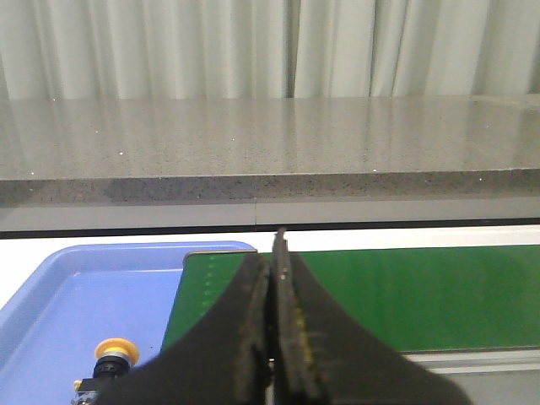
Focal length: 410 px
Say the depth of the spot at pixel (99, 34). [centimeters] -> 109.5 centimeters, roughly.
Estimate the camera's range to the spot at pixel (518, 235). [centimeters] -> 61.0 centimeters.
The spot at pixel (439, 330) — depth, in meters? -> The depth is 0.337 meters.
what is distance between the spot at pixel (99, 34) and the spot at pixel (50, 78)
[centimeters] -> Close to 19.1 centimeters.
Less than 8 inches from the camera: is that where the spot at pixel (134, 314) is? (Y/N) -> N
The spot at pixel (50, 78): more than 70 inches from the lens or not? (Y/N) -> N
